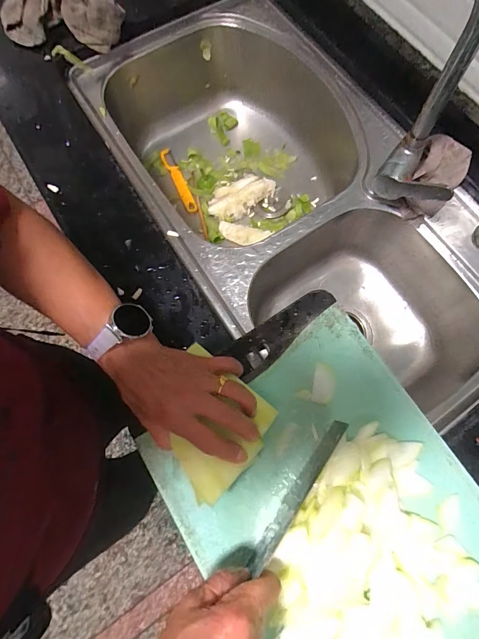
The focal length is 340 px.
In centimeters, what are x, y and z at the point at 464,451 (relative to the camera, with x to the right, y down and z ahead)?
(26.7, 15.4, 39.6)

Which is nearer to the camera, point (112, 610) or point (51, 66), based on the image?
point (51, 66)

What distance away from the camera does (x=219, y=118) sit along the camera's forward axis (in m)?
0.75

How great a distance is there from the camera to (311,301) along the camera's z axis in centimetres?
43.3

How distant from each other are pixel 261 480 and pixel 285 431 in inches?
2.27

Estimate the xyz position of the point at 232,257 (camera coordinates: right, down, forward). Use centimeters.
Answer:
(-0.9, -9.6, 50.9)

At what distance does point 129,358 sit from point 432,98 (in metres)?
0.46

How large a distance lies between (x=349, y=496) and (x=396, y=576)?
96mm

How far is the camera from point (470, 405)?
43.0 centimetres

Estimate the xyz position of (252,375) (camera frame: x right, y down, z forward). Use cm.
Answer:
(1.8, 6.7, 42.9)

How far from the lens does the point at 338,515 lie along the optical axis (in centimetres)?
34.6

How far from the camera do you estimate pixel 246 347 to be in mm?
436

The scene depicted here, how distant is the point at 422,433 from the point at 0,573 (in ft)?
1.32

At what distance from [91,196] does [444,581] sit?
0.64 meters

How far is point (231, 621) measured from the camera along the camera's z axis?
0.27 meters

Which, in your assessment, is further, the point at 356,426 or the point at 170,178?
the point at 170,178

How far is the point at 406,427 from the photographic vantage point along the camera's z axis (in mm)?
392

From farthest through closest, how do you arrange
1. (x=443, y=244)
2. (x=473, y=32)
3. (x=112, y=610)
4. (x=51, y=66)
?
(x=112, y=610) > (x=51, y=66) > (x=443, y=244) > (x=473, y=32)

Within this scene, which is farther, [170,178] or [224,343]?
[170,178]

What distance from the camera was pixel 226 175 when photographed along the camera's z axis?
73.0 centimetres

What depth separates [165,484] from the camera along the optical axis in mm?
404

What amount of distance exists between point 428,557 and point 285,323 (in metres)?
0.29

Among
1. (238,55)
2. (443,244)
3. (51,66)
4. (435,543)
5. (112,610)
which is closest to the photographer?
(435,543)
